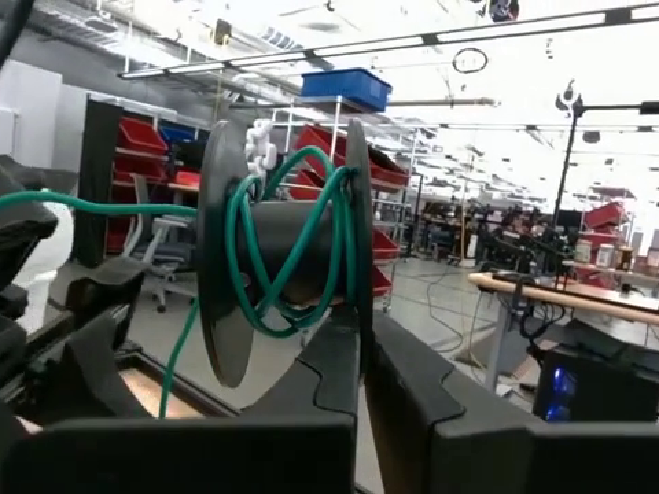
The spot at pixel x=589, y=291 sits 7 feet from the camera.
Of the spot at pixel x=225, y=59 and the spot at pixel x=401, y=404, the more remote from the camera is the spot at pixel x=225, y=59.
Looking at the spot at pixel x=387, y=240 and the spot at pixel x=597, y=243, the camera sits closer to the spot at pixel x=597, y=243.
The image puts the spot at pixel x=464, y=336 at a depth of 13 feet.
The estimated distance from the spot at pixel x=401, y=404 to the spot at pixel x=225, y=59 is 18 feet.
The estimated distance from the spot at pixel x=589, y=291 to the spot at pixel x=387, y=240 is 6 feet.
